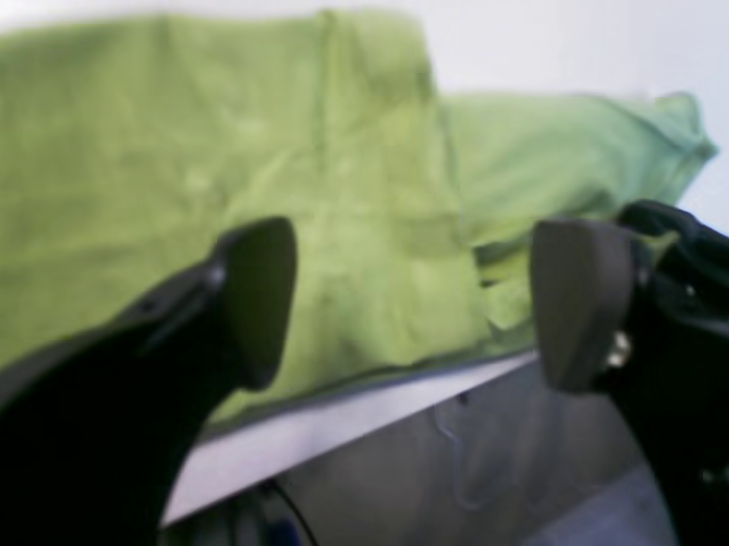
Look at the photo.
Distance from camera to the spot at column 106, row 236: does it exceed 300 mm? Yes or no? no
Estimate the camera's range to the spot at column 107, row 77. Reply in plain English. Approximately 156 mm.
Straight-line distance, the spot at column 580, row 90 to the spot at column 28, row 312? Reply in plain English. 269 mm
